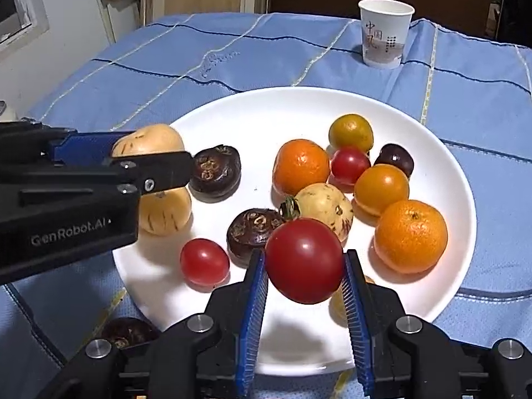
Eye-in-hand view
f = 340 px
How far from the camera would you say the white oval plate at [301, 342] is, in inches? 6.9 inches.
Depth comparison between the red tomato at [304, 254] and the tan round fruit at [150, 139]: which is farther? The tan round fruit.
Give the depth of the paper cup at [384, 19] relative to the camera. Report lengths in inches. 15.0 inches.
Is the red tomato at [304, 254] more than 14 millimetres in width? Yes.
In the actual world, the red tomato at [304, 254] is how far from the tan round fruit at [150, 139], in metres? 0.104 metres.
